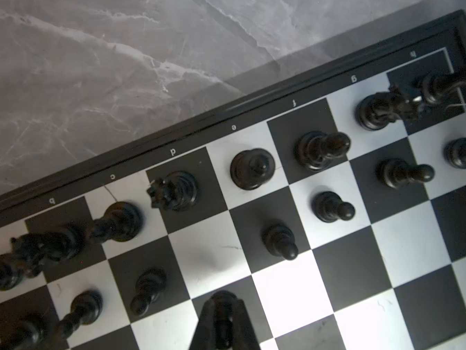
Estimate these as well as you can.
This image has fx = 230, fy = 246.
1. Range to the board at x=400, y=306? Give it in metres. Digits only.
0.130
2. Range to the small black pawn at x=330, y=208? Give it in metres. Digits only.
0.115
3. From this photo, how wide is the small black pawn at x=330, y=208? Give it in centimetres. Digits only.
1.4
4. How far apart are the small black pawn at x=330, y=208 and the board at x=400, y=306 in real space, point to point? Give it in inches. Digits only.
2.8
